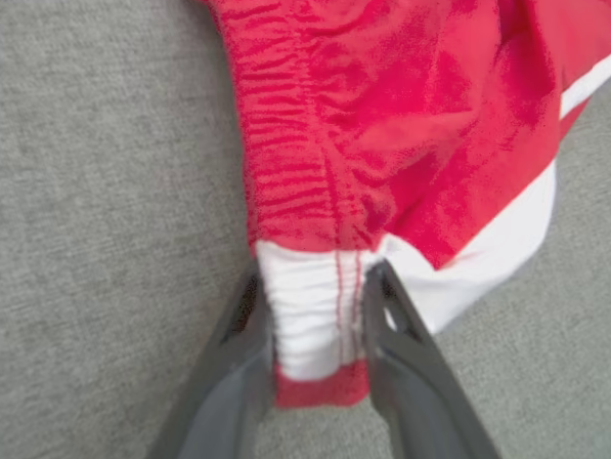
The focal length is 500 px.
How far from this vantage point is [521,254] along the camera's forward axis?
131 millimetres

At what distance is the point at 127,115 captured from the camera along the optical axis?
0.126 m

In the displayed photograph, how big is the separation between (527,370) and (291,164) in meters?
0.110

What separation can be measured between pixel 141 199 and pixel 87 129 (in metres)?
0.021

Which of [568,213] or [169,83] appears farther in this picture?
[568,213]

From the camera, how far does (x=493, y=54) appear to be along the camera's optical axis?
14.6cm

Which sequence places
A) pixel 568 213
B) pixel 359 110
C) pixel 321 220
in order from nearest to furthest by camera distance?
pixel 321 220, pixel 359 110, pixel 568 213

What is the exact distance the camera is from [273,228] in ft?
0.316

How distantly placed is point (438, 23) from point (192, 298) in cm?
9.4

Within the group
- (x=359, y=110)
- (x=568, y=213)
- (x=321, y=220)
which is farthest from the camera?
(x=568, y=213)

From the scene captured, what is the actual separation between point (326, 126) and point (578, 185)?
0.136m

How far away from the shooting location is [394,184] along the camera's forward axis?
0.384 feet

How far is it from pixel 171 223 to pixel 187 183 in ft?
0.037

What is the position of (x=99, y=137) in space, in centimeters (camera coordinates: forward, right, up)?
(12.1, -4.9, 2.2)

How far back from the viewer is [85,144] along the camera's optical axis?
11.9 cm

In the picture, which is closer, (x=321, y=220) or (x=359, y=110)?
(x=321, y=220)

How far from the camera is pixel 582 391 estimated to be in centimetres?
16.5

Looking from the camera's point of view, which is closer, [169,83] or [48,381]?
[48,381]

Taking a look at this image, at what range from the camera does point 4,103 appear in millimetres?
114

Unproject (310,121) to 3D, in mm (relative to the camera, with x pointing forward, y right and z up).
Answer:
(107, 1, 23)

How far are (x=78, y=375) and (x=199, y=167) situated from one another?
0.056 metres

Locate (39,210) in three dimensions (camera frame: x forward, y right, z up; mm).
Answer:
(111, -58, 4)

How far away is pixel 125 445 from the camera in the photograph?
106 millimetres
